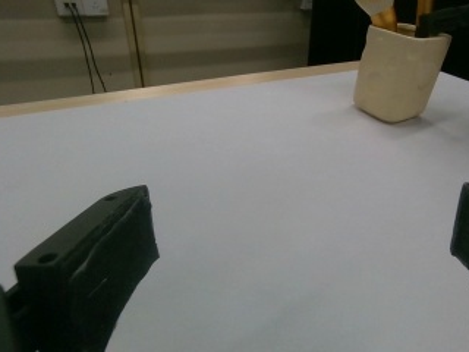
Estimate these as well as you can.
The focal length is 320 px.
I need the width of the cream square cup located at (402,62).
1: 6cm
2: 3cm
3: 10cm
4: 16cm
Answer: 3
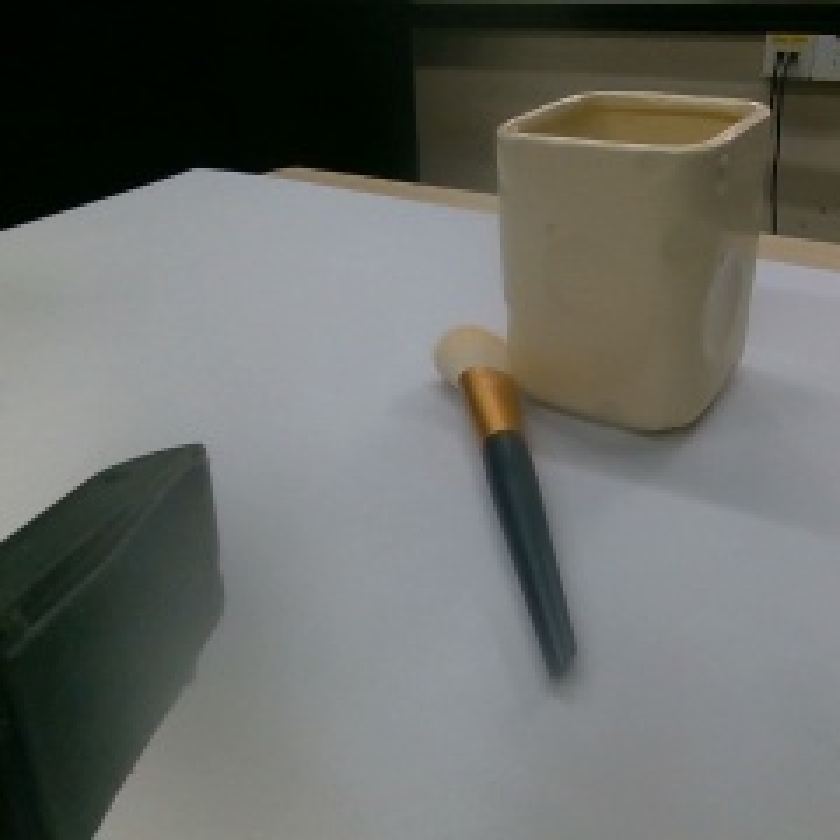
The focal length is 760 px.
I need the width of the cup located at (628,166).
1: 17cm
2: 9cm
Answer: 2
